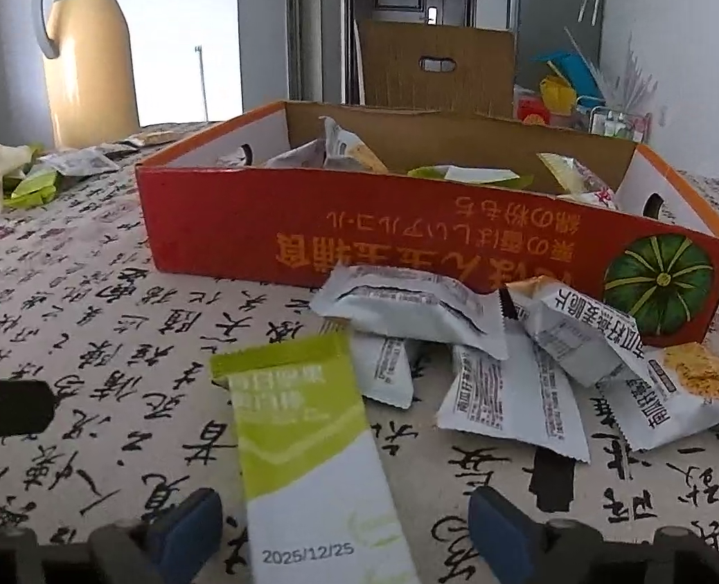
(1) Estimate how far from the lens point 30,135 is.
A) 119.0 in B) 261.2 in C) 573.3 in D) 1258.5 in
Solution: A) 119.0 in
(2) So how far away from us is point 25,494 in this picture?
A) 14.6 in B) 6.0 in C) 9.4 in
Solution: B) 6.0 in
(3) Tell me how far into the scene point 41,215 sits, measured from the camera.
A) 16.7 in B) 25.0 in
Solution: A) 16.7 in
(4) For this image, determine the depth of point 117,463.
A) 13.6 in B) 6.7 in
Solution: B) 6.7 in
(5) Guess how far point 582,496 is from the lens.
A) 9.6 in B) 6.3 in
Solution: B) 6.3 in
